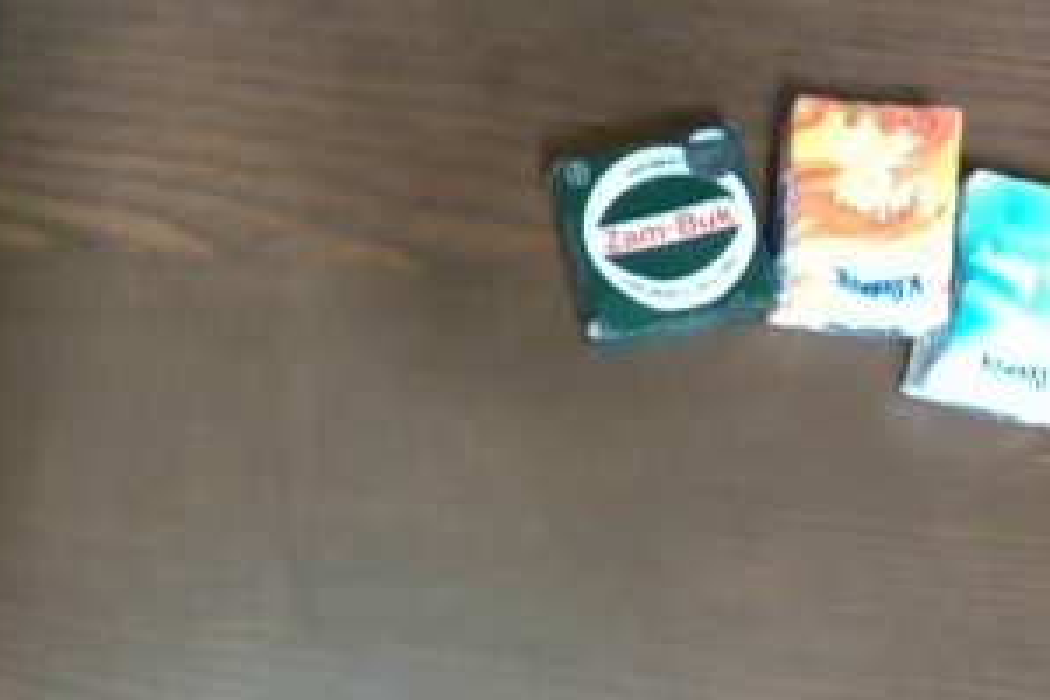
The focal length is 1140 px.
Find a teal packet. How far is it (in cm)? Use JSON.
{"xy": [1002, 369], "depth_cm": 36.0}
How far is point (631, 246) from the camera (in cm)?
37.1
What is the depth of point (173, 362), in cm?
40.2
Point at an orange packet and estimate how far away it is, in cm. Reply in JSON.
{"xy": [869, 152], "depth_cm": 36.5}
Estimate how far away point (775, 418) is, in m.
0.386
